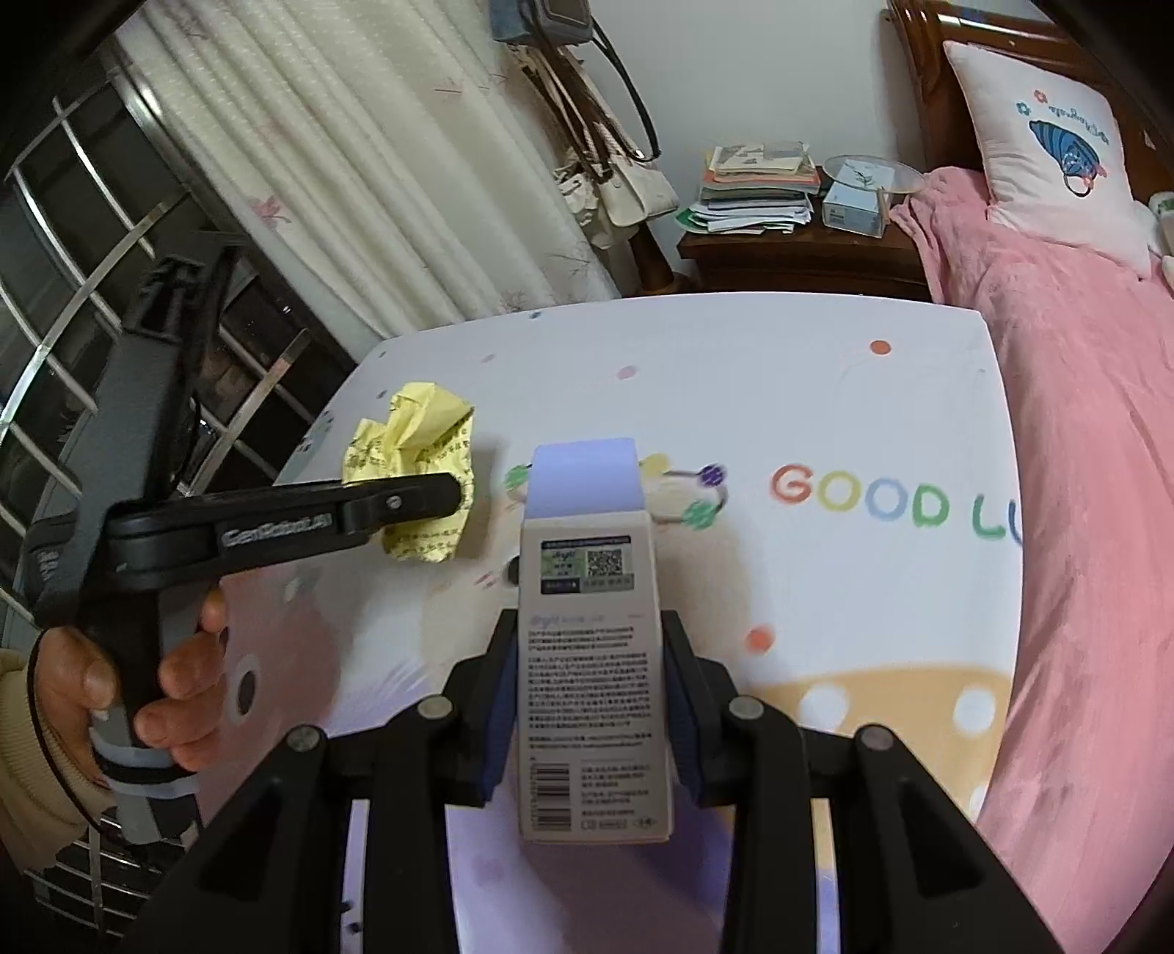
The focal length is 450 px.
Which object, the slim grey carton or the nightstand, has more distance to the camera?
The nightstand.
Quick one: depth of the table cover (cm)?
Approx. 20.1 centimetres.
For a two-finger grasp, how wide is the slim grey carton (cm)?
Approx. 3.5 centimetres.
